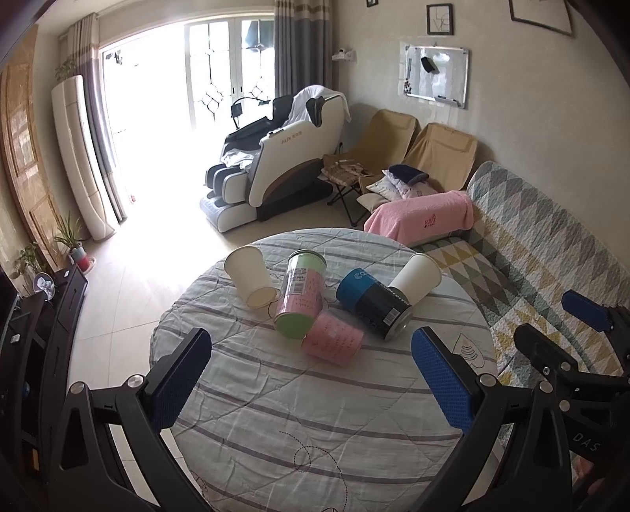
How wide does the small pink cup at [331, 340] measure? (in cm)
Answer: 6.5
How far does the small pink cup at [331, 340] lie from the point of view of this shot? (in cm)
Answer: 28.9
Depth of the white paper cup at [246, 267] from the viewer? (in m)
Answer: 0.384
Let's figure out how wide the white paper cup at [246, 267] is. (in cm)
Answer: 5.8
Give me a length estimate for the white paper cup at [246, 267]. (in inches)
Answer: 4.2
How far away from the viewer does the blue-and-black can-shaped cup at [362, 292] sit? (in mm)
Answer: 348
